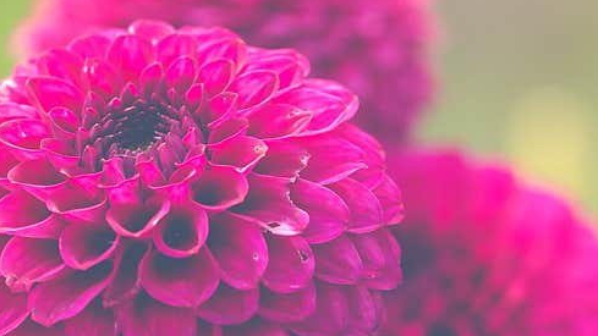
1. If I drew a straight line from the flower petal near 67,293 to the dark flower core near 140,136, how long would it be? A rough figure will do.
22mm
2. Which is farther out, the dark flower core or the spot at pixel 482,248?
The spot at pixel 482,248
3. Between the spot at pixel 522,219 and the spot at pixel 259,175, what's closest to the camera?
The spot at pixel 259,175
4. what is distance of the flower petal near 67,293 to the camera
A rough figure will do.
165mm
